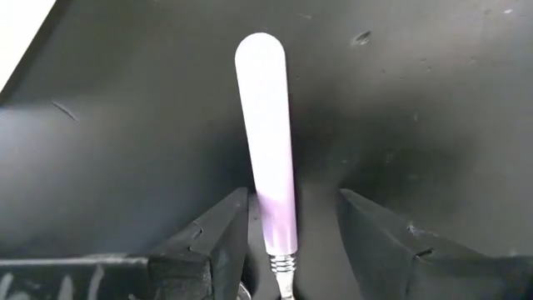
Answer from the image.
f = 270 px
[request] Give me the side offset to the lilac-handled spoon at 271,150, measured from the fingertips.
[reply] The side offset from the fingertips to the lilac-handled spoon at 271,150 works out to 0.9 cm to the left.
